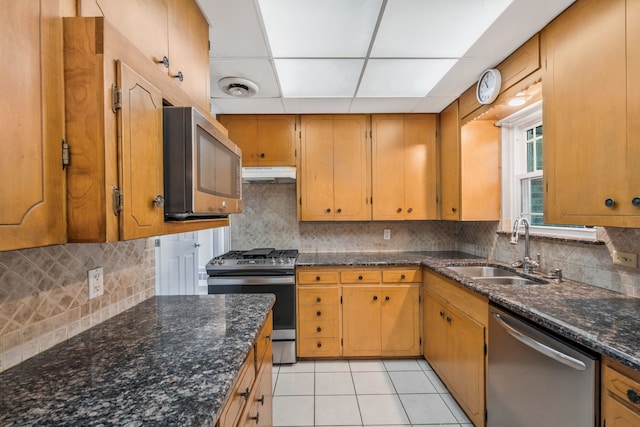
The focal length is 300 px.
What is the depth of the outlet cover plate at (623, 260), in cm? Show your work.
Edges: (612, 258), (638, 261)
True span ≈ 13.0 cm
Apparent span = √((638 − 612)² + (261 − 258)²) = 26 px
Distance = focal length × true span ÷ apparent span = 300 × 13.0 ÷ 26 = 150.0 cm
